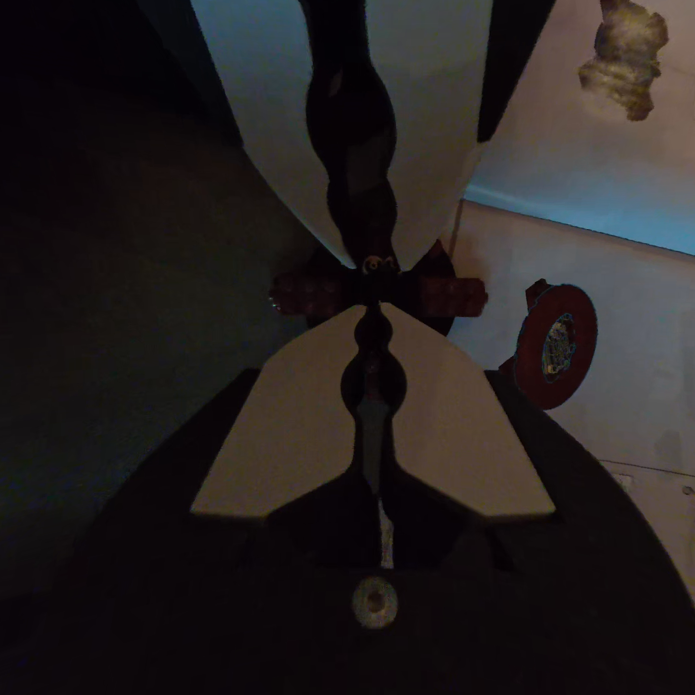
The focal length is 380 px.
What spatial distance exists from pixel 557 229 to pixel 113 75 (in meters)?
0.186

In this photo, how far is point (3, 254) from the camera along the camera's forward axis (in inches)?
6.27

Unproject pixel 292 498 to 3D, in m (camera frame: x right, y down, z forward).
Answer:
(-0.009, 0.026, 0.067)

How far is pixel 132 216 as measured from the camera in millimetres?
158

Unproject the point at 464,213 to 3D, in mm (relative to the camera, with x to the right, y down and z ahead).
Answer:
(50, -57, 157)

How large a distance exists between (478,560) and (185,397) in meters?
0.141

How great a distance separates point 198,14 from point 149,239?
0.090 meters

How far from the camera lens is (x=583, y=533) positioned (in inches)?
2.31

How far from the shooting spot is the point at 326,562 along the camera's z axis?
17.8cm

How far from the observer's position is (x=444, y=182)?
0.103 m

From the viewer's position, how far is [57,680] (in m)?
0.050

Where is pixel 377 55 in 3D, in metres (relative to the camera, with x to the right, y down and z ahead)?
(0.007, -0.065, 0.083)

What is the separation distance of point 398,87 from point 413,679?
0.351ft

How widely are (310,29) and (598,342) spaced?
16.2 cm

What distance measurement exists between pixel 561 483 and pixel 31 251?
195 millimetres

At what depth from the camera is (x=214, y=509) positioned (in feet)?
0.219

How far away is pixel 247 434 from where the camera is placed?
8.0 cm

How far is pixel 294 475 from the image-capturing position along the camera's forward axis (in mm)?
71
